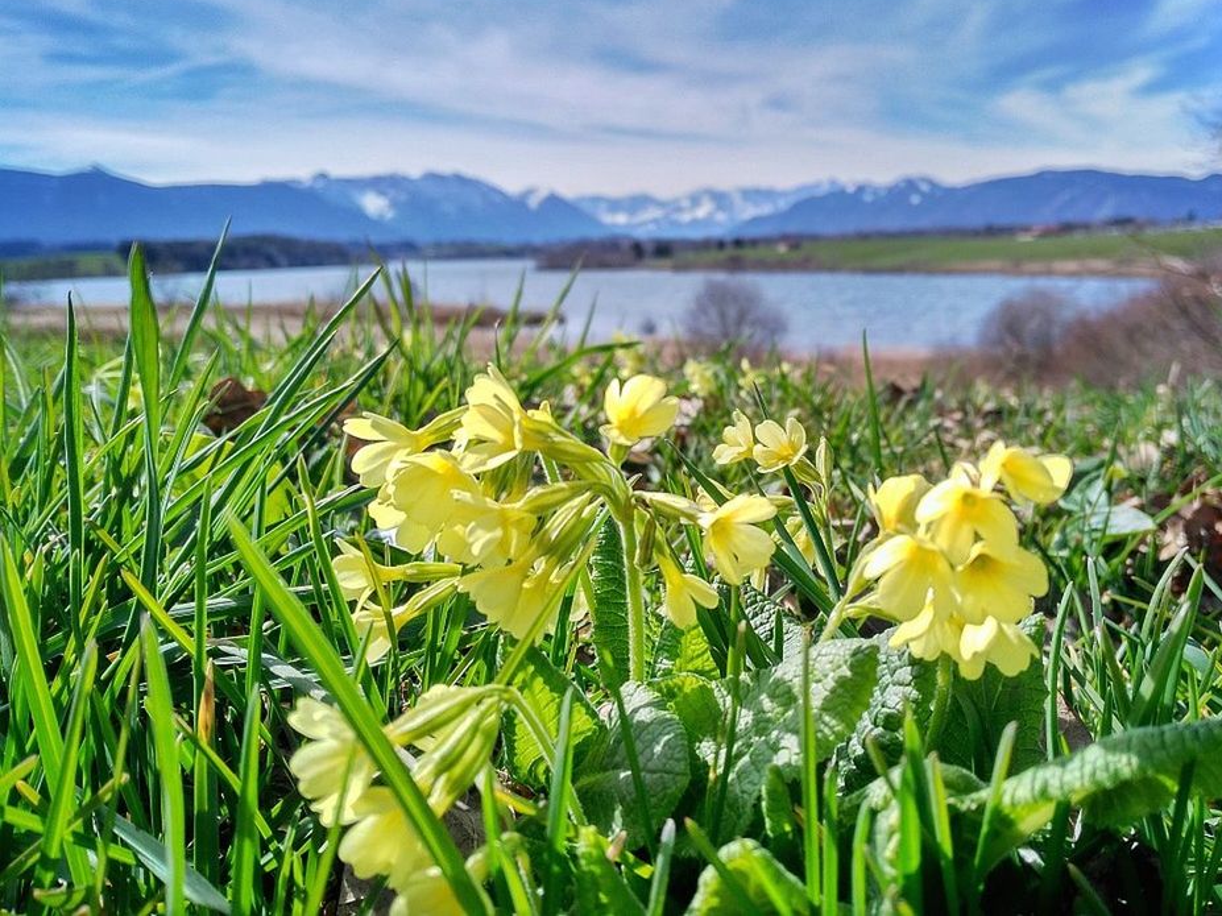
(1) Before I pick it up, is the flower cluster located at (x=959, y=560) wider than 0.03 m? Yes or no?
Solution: Yes
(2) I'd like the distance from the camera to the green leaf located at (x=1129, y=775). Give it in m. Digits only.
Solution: 0.285
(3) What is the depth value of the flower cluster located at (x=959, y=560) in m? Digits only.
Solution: 0.286
